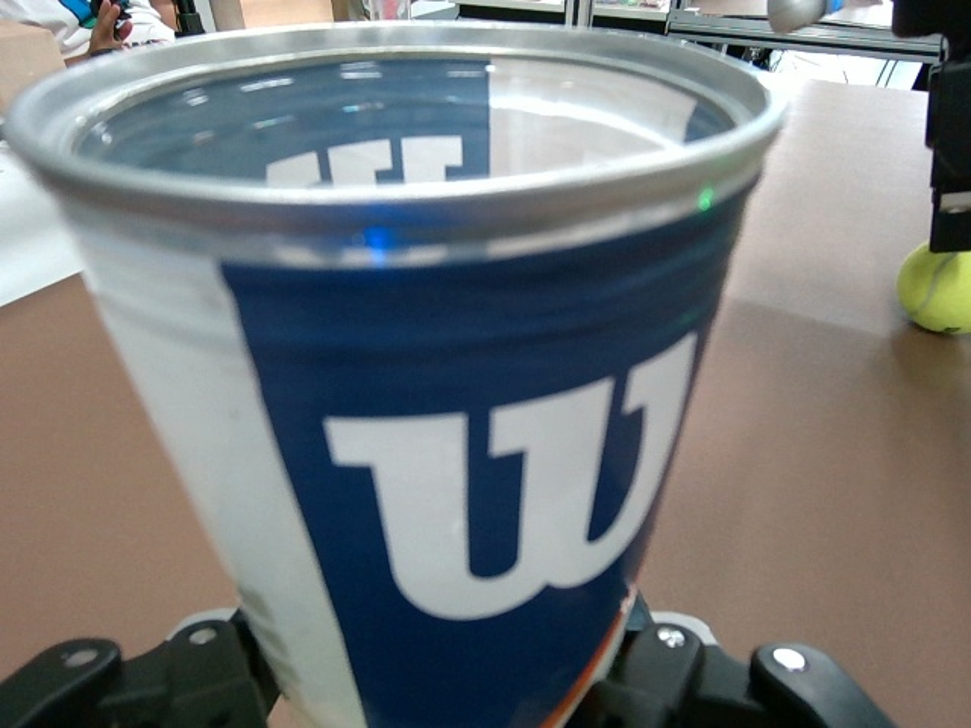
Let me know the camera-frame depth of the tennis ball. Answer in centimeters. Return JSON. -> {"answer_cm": 36.2}
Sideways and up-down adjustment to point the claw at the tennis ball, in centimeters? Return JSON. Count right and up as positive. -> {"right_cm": 28.6, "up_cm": 10.1}
